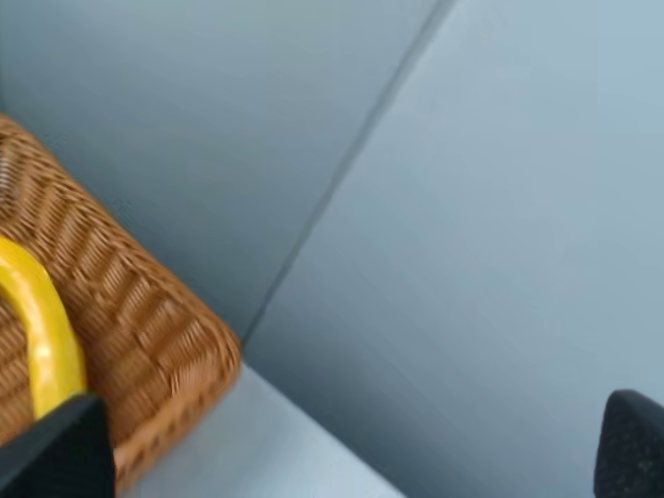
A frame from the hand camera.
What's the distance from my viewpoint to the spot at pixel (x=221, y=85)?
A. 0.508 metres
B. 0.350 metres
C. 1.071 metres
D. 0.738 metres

A

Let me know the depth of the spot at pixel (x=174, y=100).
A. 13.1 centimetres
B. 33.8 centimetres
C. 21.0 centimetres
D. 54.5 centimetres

D

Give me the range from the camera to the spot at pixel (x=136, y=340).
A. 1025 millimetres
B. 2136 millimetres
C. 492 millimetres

C

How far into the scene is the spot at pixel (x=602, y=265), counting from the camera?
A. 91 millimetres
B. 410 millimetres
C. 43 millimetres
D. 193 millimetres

B

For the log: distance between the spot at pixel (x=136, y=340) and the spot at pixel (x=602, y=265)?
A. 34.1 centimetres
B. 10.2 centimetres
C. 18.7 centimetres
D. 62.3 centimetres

A

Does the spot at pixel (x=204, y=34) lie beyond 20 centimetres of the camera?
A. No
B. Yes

B

